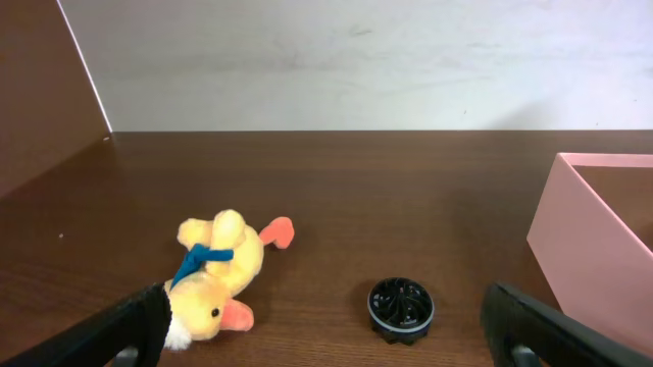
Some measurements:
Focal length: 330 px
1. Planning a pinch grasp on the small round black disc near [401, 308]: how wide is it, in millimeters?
51 millimeters
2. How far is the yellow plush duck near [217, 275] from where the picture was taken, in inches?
10.6 inches
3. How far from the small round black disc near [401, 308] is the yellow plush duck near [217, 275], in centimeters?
15.0 centimeters
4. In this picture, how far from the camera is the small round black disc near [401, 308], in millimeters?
262 millimeters
